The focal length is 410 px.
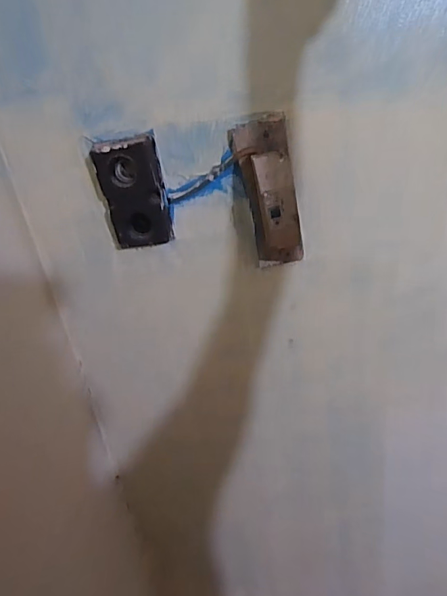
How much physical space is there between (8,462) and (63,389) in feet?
0.45

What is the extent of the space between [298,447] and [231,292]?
33.7 cm

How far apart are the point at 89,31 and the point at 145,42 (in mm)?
67

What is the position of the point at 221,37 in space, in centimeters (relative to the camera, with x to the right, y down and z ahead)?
(-0.2, -30.3, 47.9)

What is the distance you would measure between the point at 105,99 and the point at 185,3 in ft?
0.47

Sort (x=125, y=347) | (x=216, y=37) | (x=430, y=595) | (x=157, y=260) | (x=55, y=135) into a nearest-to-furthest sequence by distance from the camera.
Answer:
(x=216, y=37)
(x=55, y=135)
(x=157, y=260)
(x=125, y=347)
(x=430, y=595)

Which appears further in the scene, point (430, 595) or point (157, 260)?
point (430, 595)

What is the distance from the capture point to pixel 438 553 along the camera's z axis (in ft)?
2.64

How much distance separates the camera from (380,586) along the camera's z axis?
87.4cm

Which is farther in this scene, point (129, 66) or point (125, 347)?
point (125, 347)

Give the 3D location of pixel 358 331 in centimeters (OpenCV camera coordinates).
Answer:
(21.2, 5.3, 64.6)

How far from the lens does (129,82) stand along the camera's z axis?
505 mm

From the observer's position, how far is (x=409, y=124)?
51.3cm

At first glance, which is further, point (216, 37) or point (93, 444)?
point (93, 444)

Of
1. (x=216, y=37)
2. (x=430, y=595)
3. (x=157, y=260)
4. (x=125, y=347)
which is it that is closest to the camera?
(x=216, y=37)

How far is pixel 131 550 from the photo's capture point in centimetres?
82.1

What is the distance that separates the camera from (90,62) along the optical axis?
19.56 inches

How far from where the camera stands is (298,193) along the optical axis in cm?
55.1

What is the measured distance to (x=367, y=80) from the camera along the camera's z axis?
496 mm

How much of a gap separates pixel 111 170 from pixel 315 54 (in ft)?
0.92

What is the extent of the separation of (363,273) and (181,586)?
2.531ft

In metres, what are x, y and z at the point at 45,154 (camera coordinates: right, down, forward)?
(-0.236, -0.191, 0.546)

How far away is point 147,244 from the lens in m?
0.57
